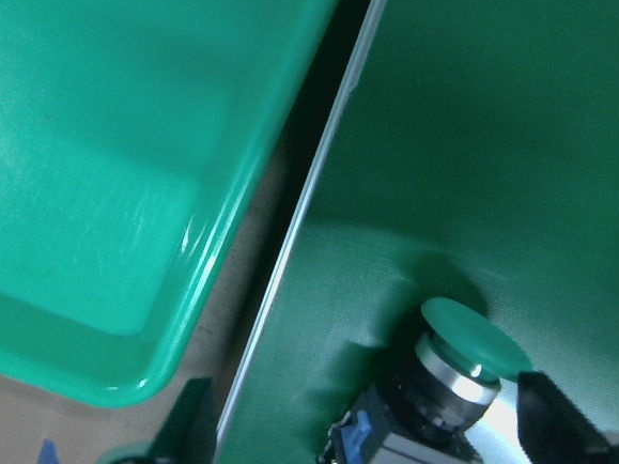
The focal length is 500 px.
Looking at the image, is the green button @ (467,333) to the left or to the right of the gripper's fingertips?
(A) left (B) right
Answer:
B
are the fingers sitting to the left of the green tray @ (142,73)?
(A) Yes (B) No
Answer:
B
Determine whether the green button @ (467,333) is down or up from the green tray @ (142,73) in the image.
(A) up (B) down
Answer:
B
